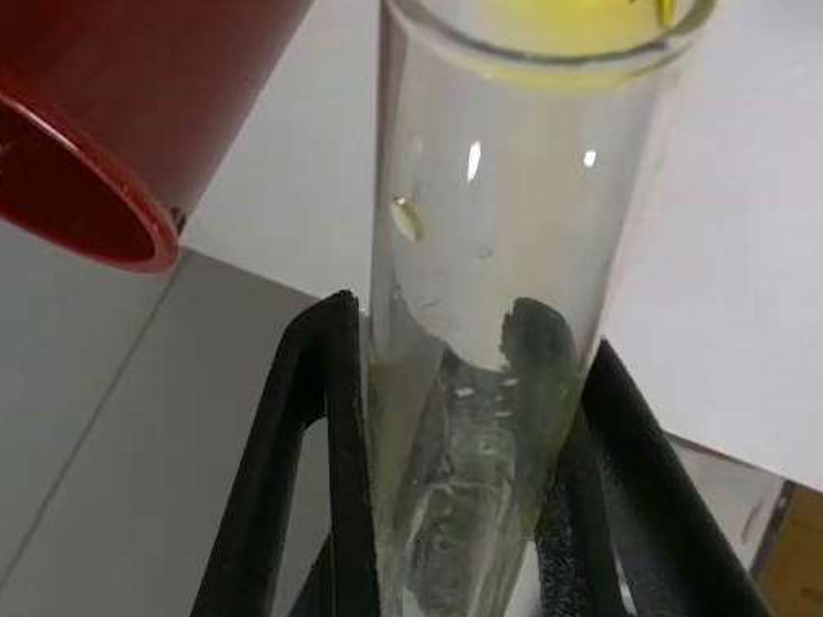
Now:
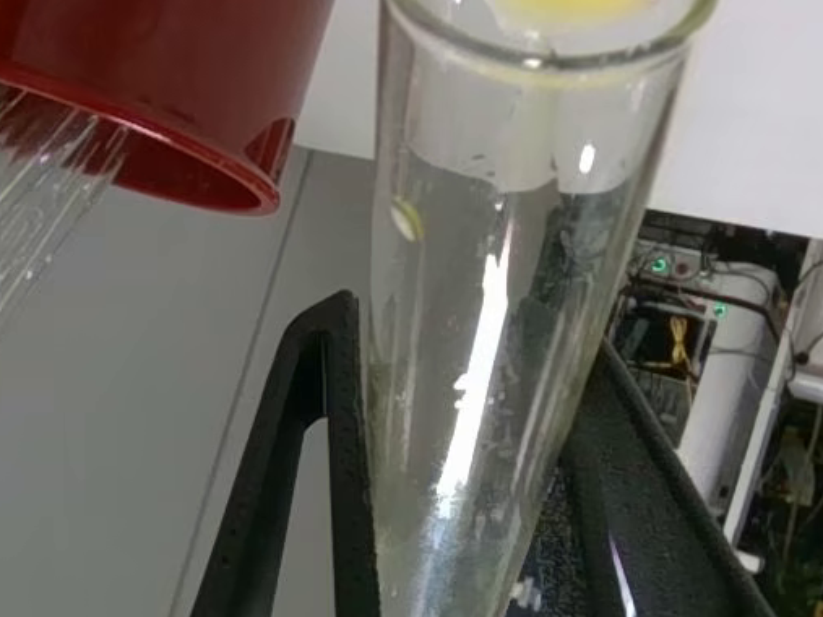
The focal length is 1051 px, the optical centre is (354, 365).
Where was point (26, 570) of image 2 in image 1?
out of view
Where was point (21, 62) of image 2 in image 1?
out of view
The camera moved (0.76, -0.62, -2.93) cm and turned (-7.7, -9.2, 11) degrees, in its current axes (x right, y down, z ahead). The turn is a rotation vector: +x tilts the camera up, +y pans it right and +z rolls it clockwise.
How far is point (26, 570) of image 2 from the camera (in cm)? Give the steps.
In image 1: out of view, so can't triangulate
Depth ≈ 49.2 cm
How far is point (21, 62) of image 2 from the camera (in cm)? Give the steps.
In image 1: out of view, so can't triangulate
Depth ≈ 16.0 cm
